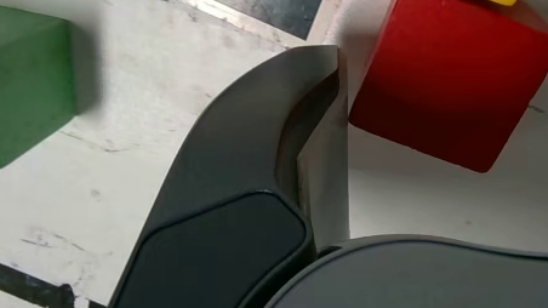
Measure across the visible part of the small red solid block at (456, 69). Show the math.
Physical size: about 3.8 cm
Edge pixels: (421, 150), (487, 3)
Size in the image = sqrt((487 - 421)^2 + (150 - 3)^2) = 161 px
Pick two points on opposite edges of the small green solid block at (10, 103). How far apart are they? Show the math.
Physical size: about 5.6 cm
Edge pixels: (10, 7), (10, 163)
Size in the image = 163 - 7 = 156 px
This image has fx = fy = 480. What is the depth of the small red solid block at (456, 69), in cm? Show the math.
Depth = focal length * physical size / size in the image = 480 * 3.8 / 161 = 11.3 cm
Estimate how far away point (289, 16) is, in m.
0.15
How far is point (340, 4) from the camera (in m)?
0.15
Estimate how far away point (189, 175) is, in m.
0.08
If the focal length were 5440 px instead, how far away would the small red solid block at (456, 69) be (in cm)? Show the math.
Depth = focal length * physical size / size in the image = 5440 * 3.8 / 161 = 128.4 cm
